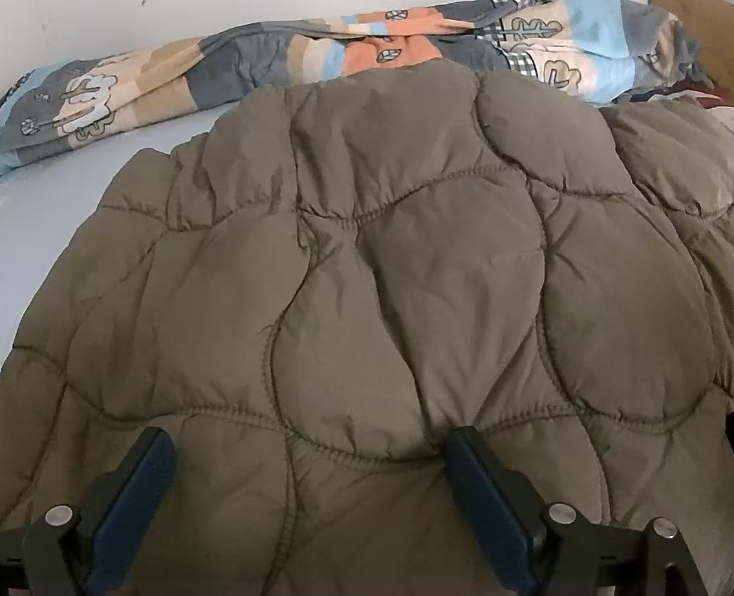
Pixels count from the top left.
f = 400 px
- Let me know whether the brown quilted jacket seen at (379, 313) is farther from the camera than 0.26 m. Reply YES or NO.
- NO
